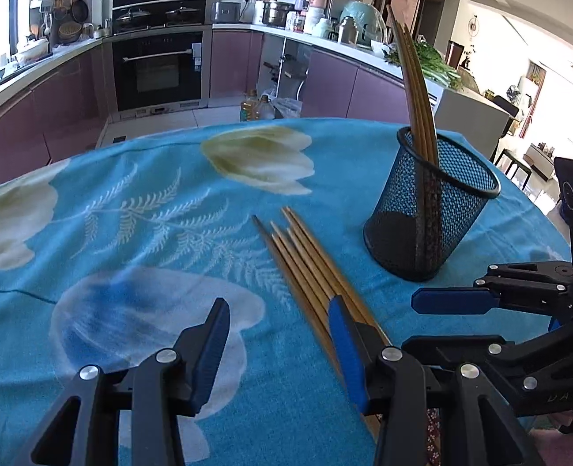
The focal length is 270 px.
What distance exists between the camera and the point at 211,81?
2025 mm

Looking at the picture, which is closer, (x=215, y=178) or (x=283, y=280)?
(x=283, y=280)

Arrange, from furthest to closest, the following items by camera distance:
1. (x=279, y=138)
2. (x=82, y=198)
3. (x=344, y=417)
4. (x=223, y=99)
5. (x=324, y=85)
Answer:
(x=223, y=99) → (x=324, y=85) → (x=279, y=138) → (x=82, y=198) → (x=344, y=417)

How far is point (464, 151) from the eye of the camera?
188mm

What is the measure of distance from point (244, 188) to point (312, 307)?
0.133 m

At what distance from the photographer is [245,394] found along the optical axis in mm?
128

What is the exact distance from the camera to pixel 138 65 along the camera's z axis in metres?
1.635

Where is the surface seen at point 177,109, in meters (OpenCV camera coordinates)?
(-0.951, -1.084, 2.076)

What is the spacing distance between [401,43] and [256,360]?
10.12 inches

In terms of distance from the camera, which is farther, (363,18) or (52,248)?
(363,18)

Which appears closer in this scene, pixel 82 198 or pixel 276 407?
pixel 276 407

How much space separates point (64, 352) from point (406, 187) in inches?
9.95

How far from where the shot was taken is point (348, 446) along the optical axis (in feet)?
0.366

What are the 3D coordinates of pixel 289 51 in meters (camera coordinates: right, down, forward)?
(0.029, -1.152, 1.452)

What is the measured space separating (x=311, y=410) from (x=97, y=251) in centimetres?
18.5

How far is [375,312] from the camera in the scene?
0.179m

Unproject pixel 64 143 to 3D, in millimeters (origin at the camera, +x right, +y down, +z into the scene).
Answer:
(-1010, -413, 881)

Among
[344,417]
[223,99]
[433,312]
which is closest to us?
[344,417]

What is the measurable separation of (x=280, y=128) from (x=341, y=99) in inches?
36.46

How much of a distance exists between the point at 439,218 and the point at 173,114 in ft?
7.790

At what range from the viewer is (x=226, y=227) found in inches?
8.41

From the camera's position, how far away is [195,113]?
2074 millimetres

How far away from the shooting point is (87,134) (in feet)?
4.172
